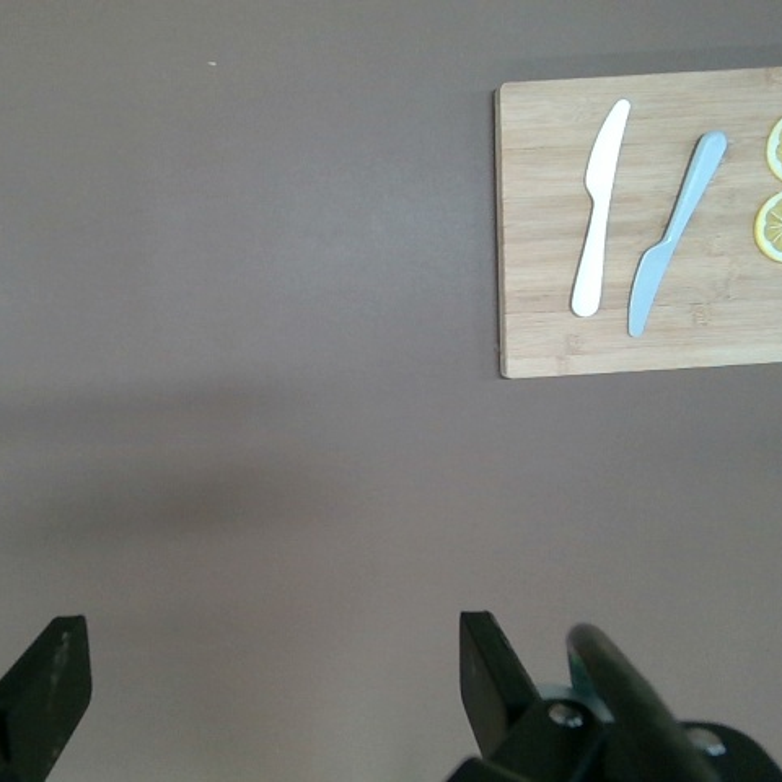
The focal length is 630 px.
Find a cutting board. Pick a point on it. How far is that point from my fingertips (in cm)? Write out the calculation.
Where the fingertips would meet: at (273, 623), depth ≈ 16.4 cm
Cutting board: at (732, 305), depth ≈ 52.5 cm
Ahead = object depth - fingertip depth = 52.5 - 16.4 = 36.1 cm
Right of the fingertips ≈ 36.1 cm
Down from the fingertips ≈ -13.4 cm
Total distance = √(ahead² + right² + down²) = √(36.1² + 36.1² + (-13.4)²) = 52.8 cm
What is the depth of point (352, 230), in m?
0.523
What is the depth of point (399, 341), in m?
0.537
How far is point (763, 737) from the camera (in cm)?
59.8
